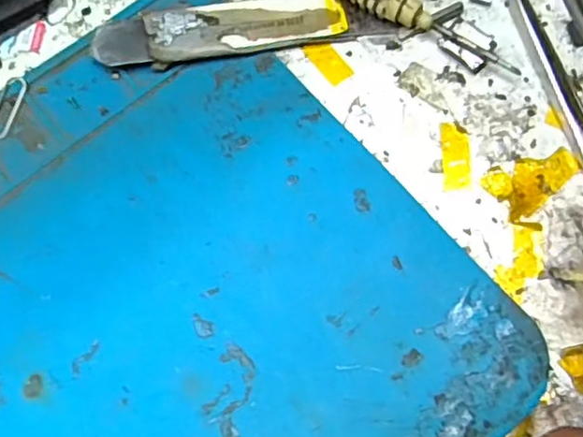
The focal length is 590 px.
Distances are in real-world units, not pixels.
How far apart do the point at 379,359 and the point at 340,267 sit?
3.2 cm

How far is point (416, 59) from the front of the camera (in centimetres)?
21.8

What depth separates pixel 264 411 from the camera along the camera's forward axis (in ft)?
0.599

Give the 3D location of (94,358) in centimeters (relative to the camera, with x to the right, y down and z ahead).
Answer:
(-6.2, 4.5, 19.4)

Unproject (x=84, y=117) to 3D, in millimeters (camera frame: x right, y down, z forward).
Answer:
(-72, -35, 219)

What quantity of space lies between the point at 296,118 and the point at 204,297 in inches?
2.77

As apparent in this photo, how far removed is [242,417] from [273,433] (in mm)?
11

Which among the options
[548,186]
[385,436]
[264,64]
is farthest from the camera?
[264,64]

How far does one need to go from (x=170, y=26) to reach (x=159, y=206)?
2.59 inches

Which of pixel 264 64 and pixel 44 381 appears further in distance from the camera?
pixel 264 64

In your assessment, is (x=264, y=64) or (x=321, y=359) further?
(x=264, y=64)

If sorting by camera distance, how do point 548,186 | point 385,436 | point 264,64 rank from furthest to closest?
point 264,64 > point 548,186 > point 385,436

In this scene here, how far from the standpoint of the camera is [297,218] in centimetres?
20.1

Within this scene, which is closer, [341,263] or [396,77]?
[341,263]

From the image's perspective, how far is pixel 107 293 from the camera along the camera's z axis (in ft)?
0.660

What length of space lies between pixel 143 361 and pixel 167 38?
0.369ft

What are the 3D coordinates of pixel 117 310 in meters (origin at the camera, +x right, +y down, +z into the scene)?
(-0.056, 0.030, 0.199)

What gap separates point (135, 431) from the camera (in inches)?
7.28

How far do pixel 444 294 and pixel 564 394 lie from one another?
0.048 meters

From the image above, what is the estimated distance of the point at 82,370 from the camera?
0.632ft

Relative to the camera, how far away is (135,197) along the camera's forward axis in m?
0.210

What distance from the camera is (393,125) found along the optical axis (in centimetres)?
21.0

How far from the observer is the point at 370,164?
20.6 cm
